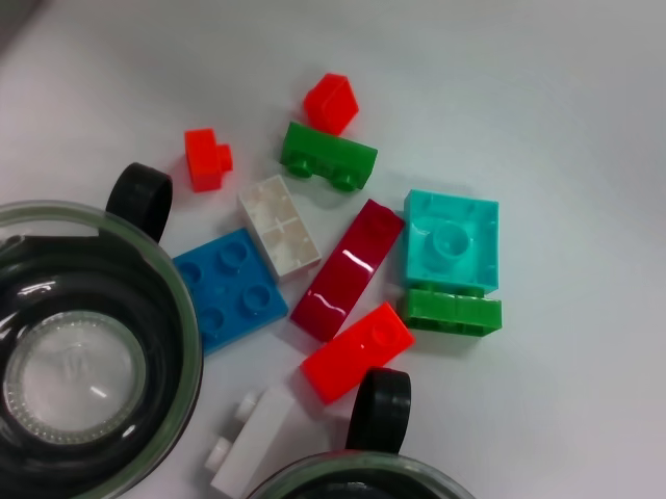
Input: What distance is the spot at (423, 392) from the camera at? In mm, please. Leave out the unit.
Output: 208
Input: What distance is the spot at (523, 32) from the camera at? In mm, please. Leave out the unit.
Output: 258
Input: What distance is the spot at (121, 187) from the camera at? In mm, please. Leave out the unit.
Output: 171
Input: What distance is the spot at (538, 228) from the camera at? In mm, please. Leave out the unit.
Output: 233
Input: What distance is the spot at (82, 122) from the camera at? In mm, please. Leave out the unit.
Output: 216
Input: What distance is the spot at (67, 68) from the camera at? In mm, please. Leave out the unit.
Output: 220
